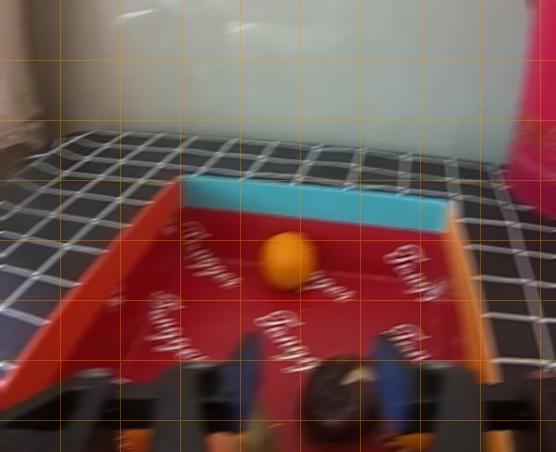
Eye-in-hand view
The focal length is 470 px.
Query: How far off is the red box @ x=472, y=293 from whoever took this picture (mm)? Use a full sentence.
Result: The z-distance from the camera to the red box @ x=472, y=293 is 191 mm.
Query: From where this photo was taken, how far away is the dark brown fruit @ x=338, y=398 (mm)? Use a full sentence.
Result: From the lens, the dark brown fruit @ x=338, y=398 is about 177 mm away.
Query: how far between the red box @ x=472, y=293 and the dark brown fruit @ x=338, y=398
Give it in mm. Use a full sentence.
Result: The distance of the red box @ x=472, y=293 from the dark brown fruit @ x=338, y=398 is about 72 mm.
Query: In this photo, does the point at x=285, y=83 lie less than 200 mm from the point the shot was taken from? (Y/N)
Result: N
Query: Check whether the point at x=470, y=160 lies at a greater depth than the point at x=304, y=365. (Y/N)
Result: Y
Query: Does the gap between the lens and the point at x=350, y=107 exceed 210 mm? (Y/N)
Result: Y
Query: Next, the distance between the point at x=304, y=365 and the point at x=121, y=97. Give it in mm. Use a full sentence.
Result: In the real scene, the point at x=304, y=365 and the point at x=121, y=97 are separated by 451 mm, point to point.
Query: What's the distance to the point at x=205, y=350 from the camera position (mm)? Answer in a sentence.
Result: The camera's distance to the point at x=205, y=350 comes out to 238 mm.
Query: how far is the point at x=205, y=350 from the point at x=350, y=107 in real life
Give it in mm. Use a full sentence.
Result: Measured in 3D, the distance from the point at x=350, y=107 to the point at x=205, y=350 is 341 mm.
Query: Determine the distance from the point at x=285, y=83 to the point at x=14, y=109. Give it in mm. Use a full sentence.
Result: A string stretched from the point at x=285, y=83 to the point at x=14, y=109 would measure 336 mm.
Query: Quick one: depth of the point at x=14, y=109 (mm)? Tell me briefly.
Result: The depth of the point at x=14, y=109 is 511 mm.
